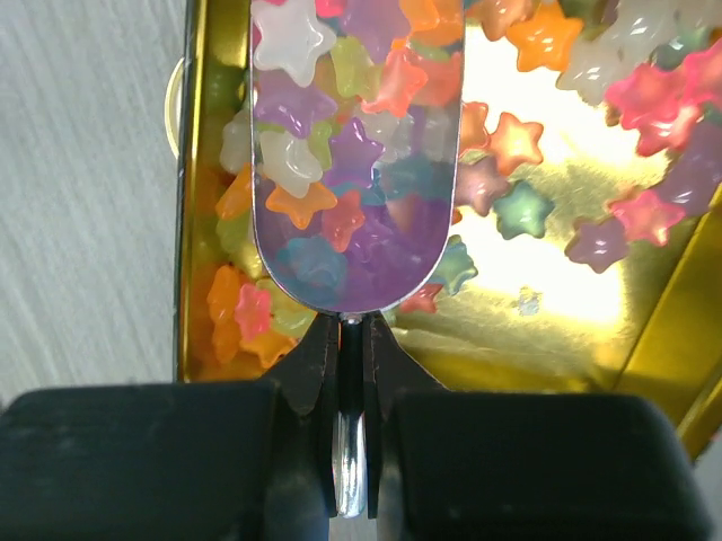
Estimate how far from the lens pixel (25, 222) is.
212 millimeters
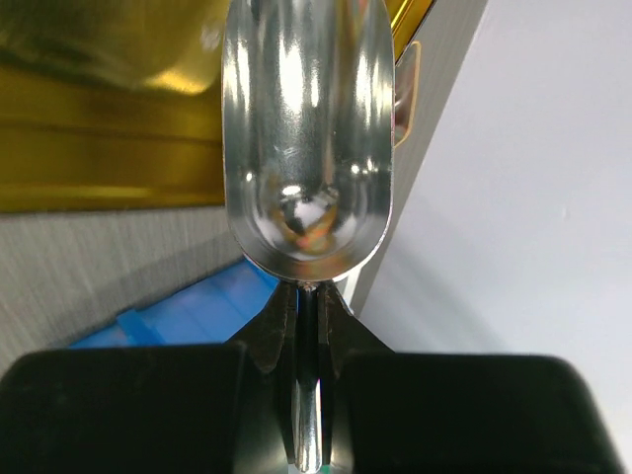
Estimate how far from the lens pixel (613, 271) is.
484 millimeters
